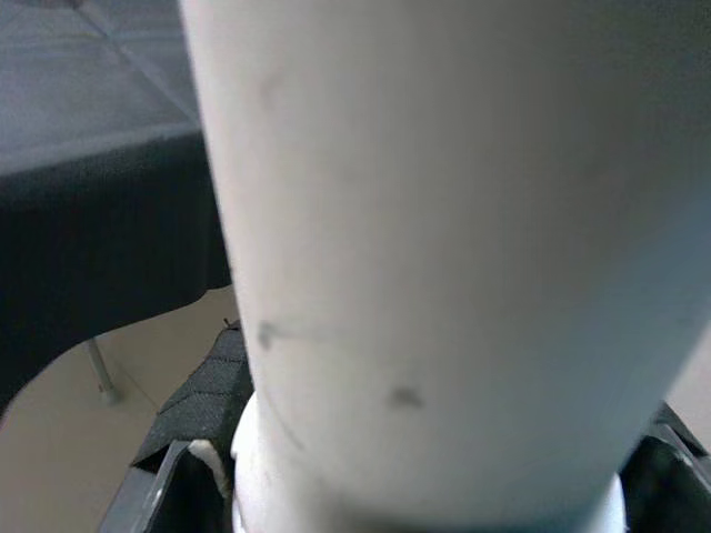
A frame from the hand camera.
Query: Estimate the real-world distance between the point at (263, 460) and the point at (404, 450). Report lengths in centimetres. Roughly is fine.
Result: 2 cm
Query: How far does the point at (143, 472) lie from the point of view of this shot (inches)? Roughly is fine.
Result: 2 in
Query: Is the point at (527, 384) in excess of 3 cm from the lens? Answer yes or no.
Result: yes
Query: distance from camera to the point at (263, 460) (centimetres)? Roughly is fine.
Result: 6 cm
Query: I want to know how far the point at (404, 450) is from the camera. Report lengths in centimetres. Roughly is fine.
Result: 6 cm
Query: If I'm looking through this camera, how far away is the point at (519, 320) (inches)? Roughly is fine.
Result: 2 in
